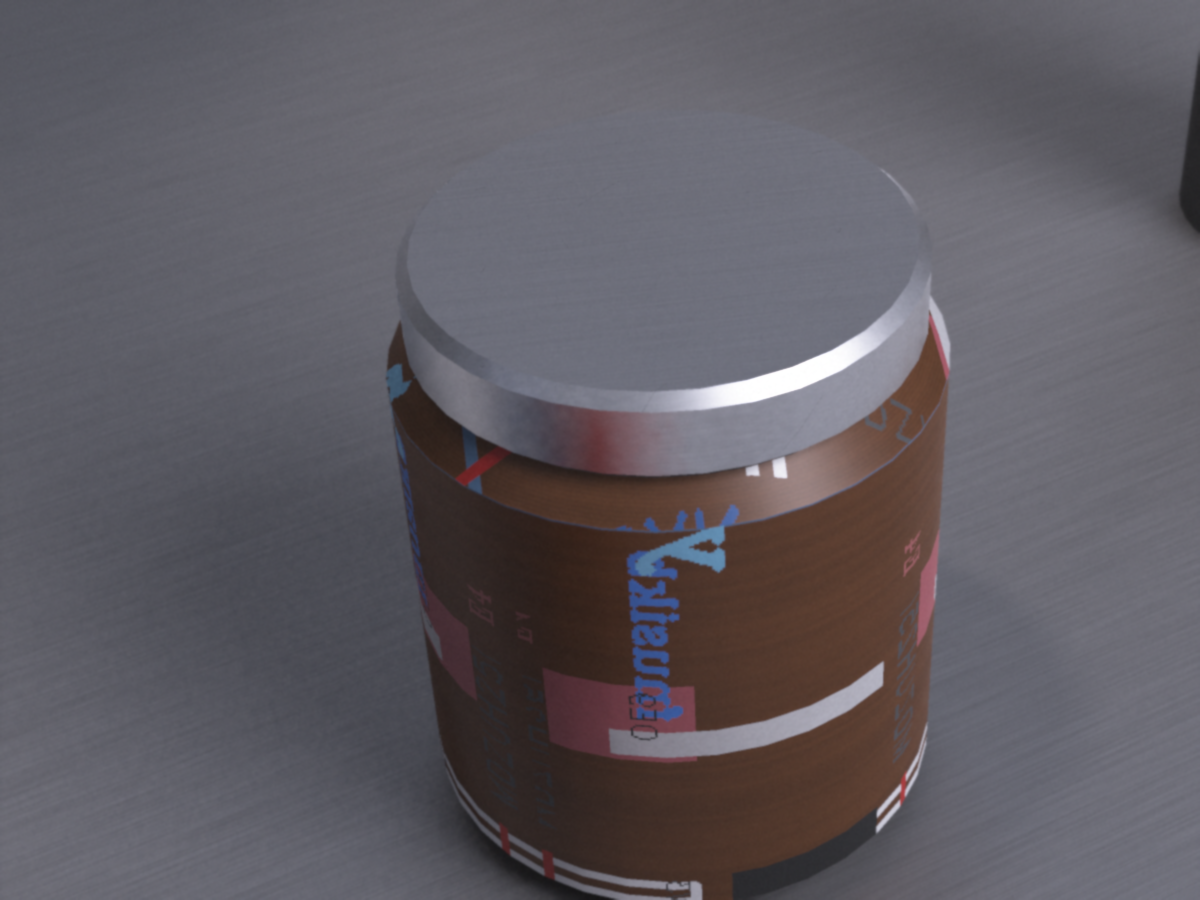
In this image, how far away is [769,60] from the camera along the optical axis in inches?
22.36

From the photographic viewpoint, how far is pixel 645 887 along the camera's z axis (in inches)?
13.16

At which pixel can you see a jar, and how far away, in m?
[674,496], 0.286 m

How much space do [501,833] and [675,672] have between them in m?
0.06

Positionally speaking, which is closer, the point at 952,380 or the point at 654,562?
the point at 654,562

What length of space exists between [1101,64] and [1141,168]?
0.176 ft

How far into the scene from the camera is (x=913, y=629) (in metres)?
0.33

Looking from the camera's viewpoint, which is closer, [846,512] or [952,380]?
[846,512]

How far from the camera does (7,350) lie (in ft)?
1.57

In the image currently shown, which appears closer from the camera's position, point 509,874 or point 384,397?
point 509,874

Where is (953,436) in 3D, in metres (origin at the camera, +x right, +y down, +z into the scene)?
(0.074, -0.003, 0.436)

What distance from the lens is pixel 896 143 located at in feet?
1.74

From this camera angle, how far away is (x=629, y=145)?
32.8cm

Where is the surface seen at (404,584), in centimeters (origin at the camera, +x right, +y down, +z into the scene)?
(-3.9, 2.7, 40.9)

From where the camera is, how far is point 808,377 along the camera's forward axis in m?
0.28

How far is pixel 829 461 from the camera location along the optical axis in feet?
0.95

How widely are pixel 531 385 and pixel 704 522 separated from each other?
0.100ft

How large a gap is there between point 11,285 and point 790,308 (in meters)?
0.27
